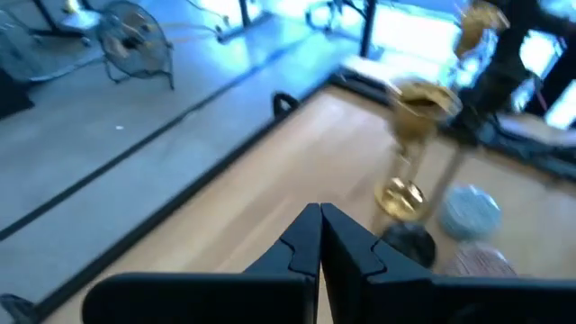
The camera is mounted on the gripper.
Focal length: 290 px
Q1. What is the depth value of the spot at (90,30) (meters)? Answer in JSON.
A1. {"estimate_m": 2.932}

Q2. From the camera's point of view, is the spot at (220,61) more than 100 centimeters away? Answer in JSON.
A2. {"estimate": true}

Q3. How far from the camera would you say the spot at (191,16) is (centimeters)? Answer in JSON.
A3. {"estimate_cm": 335.3}

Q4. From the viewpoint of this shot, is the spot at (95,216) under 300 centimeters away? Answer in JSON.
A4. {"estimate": true}

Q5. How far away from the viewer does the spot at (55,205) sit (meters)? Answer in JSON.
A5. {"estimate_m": 1.630}

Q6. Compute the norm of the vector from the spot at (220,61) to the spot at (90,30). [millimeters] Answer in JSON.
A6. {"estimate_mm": 1469}

